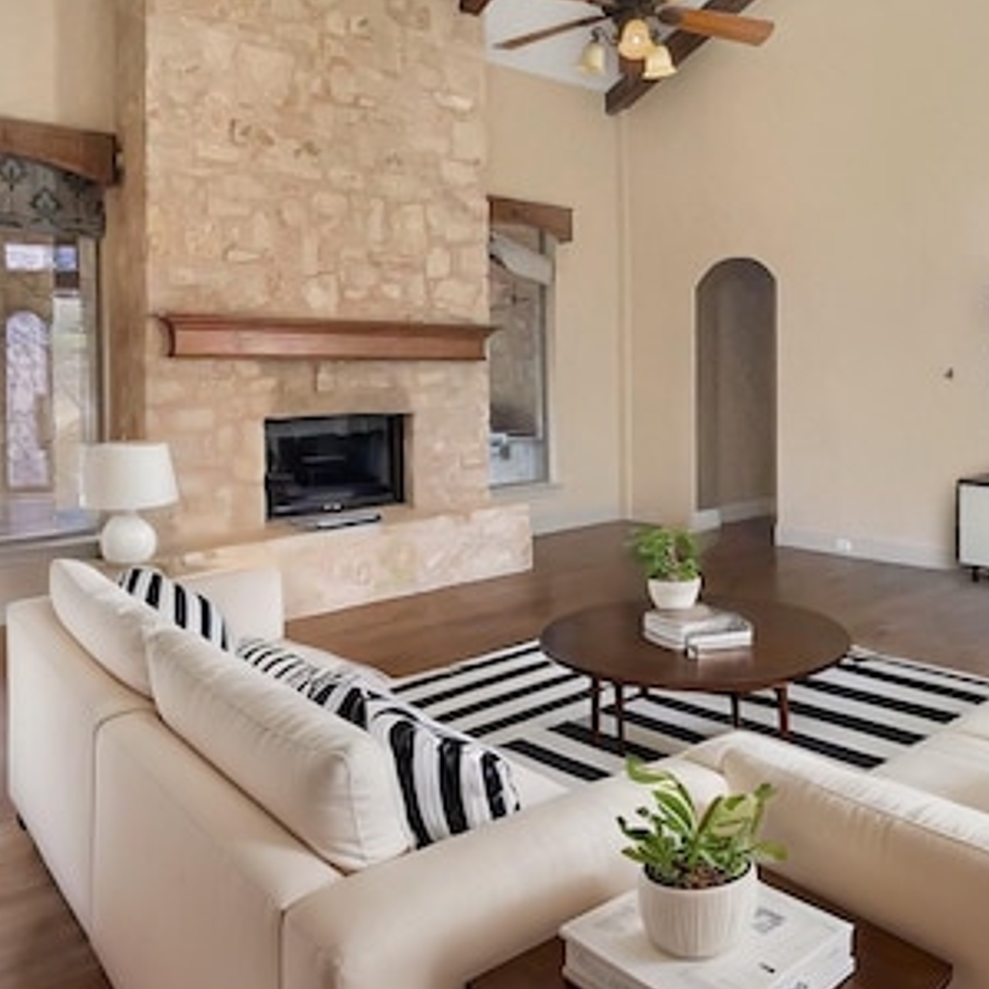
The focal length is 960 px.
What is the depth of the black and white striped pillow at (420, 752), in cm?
154.1
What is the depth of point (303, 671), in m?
2.331
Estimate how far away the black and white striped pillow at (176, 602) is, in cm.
276.1
